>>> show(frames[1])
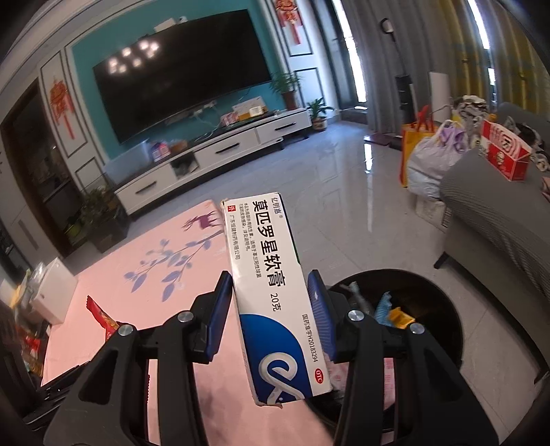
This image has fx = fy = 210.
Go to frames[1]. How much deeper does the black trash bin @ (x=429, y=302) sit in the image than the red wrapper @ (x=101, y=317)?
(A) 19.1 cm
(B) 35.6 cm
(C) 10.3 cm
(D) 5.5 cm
(C)
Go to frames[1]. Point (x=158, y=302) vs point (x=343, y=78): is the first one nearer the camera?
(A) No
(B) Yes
(B)
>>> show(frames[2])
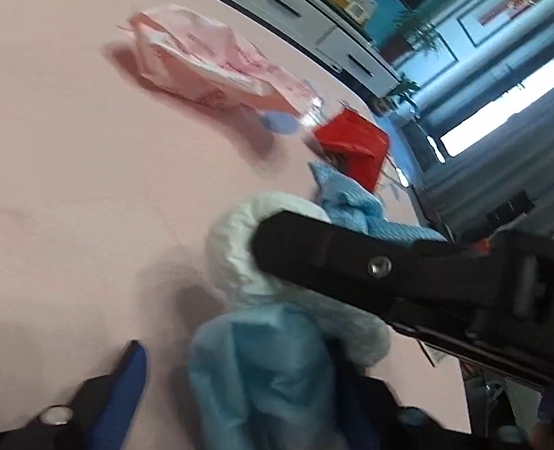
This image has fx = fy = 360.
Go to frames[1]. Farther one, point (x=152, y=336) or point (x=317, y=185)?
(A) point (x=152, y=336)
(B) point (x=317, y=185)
(B)
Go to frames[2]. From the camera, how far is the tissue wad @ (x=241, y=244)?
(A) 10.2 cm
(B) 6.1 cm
(A)
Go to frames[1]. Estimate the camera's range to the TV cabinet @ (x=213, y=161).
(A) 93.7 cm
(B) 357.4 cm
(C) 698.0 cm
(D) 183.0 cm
(D)
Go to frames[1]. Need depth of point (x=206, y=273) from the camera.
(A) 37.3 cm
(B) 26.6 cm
(A)
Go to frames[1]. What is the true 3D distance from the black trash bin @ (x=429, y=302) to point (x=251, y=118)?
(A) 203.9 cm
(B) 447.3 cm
(A)
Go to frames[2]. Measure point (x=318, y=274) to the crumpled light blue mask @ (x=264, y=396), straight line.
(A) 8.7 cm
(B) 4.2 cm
(B)
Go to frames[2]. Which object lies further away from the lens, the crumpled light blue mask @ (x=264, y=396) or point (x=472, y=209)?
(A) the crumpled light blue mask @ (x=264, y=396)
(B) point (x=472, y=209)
(B)
